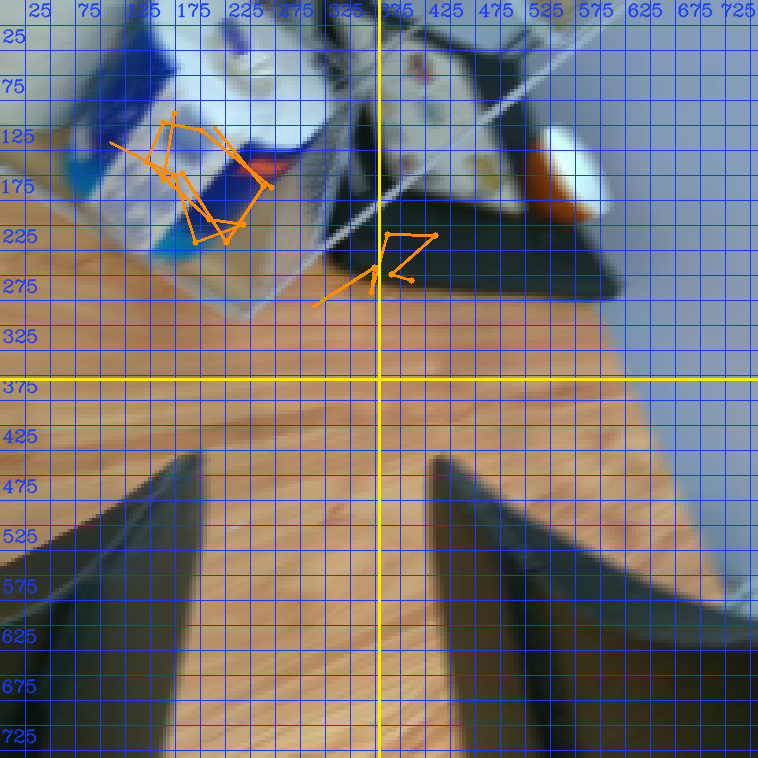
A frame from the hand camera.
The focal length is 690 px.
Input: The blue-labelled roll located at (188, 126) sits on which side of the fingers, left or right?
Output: Left
